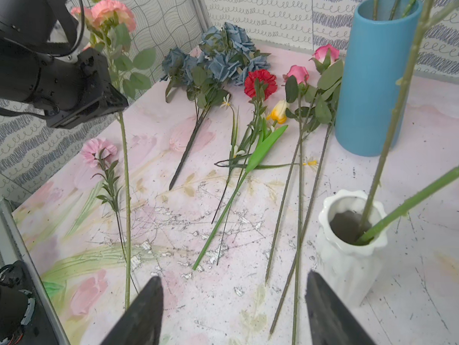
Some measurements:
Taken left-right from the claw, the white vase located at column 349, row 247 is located 9cm right.
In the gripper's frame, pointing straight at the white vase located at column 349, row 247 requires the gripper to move down.
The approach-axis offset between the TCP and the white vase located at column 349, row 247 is 7cm.
